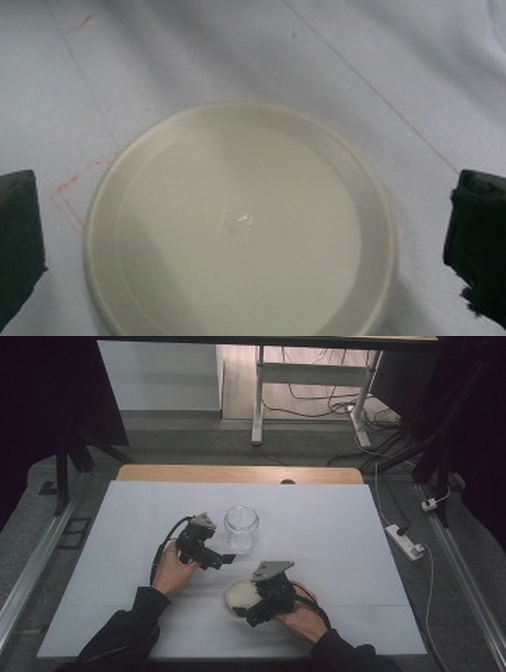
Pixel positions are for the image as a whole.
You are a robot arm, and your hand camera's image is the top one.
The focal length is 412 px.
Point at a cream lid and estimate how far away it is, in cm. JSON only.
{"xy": [240, 240], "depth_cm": 12.4}
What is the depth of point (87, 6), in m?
0.185
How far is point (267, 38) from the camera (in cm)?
16.8
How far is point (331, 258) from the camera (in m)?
0.119
